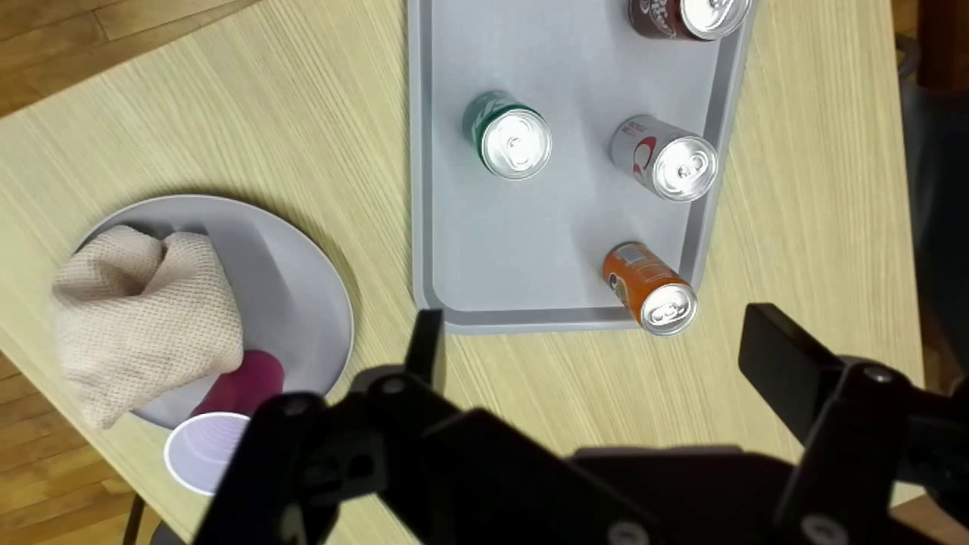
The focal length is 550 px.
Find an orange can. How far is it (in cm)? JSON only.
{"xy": [643, 283], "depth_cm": 50.1}
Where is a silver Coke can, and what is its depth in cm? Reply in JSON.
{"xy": [636, 147], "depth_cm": 47.4}
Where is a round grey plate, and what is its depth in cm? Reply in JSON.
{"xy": [306, 303], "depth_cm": 55.2}
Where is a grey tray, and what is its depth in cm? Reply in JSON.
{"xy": [530, 250], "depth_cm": 56.5}
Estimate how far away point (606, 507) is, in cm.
7.4
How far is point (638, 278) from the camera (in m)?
0.51
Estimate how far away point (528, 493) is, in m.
0.08
